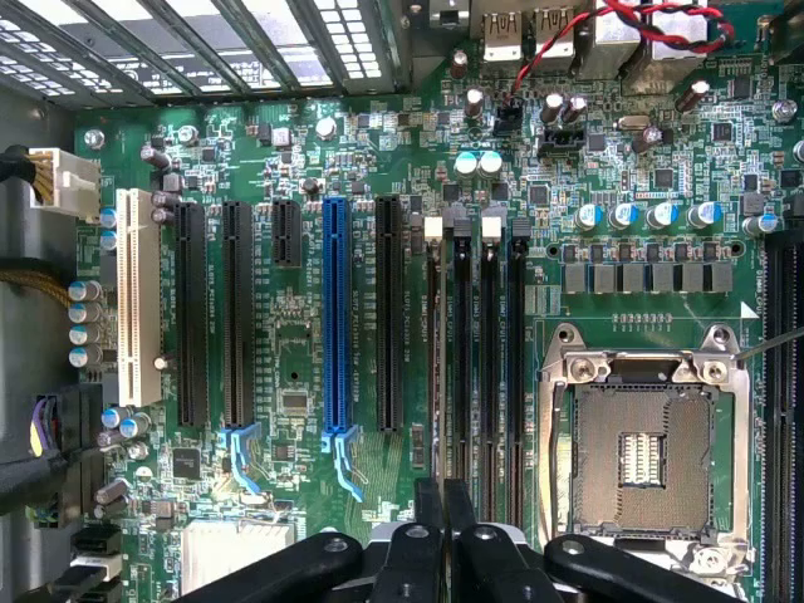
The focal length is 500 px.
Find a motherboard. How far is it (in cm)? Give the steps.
Position in the image: (364, 295)
Endpoints: (92, 323), (794, 322)
Size in pixels = √((794 - 92)² + (323 - 322)²) = 702 px
Physical size ≈ 27.4 cm
Depth = focal length · physical size / size in pixels = 500 · 27.4 / 702 = 19.5 cm
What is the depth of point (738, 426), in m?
0.183
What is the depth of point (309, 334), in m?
0.201
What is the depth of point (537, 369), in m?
0.191
